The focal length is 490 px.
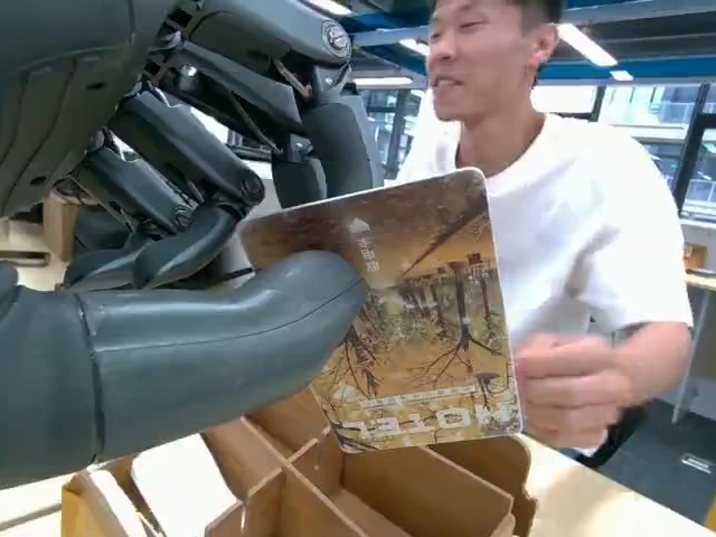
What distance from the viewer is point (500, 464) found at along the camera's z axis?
24.9 centimetres

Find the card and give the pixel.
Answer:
[405,314]

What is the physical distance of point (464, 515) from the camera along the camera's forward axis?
238 mm

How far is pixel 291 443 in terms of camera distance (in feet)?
1.024

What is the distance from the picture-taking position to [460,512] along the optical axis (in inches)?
9.45
